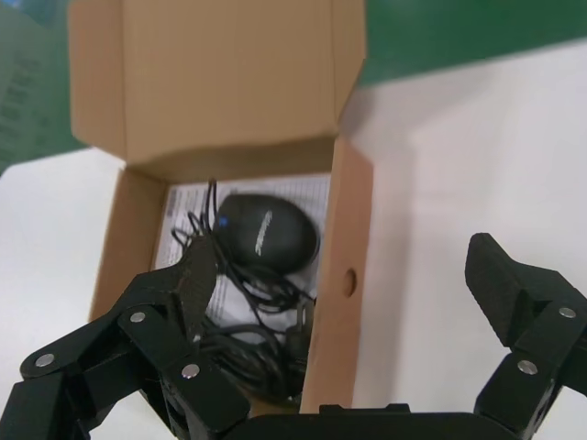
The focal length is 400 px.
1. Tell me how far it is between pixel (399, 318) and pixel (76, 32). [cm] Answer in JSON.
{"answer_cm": 37.7}
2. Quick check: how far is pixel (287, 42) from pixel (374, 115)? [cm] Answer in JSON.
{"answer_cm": 7.7}
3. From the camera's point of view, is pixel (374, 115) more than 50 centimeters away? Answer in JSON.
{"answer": false}
